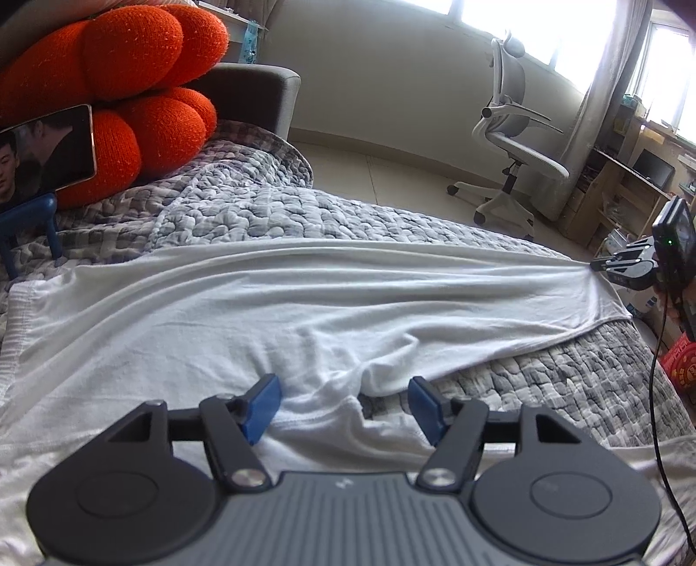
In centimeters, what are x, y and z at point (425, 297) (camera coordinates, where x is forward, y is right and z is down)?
(25.0, 6.5, -0.8)

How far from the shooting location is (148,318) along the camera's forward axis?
0.554ft

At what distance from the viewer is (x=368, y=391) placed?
172 mm

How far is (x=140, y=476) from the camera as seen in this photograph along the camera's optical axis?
0.171 feet

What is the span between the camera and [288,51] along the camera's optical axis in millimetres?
1460

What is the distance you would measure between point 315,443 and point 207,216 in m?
0.208

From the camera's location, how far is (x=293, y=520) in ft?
0.157

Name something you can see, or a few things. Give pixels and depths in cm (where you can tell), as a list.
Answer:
- white office chair (518, 144): 130.9 cm
- desk (631, 196)
- blue stand (28, 213)
- white garment (244, 322): 18.3 cm
- grey quilted bed (261, 209): 27.3 cm
- orange knot cushion (131, 87): 23.8 cm

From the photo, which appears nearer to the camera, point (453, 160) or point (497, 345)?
point (497, 345)

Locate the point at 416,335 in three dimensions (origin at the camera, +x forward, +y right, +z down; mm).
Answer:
(213, 49, 18)

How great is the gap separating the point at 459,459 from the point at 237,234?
230mm

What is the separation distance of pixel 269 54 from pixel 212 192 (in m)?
1.810

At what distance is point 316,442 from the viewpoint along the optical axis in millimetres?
137

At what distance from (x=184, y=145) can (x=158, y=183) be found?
56 millimetres

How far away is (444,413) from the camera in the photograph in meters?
0.098

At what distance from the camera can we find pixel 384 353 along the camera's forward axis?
19.3 cm

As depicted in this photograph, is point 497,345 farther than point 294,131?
No

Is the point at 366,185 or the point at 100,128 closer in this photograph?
the point at 100,128
